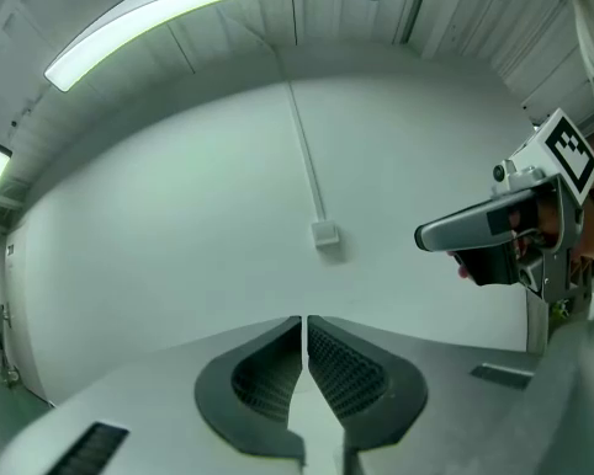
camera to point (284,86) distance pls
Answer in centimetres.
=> 80.9 centimetres
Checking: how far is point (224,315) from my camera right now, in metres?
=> 0.668 metres
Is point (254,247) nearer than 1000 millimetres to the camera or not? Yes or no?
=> yes
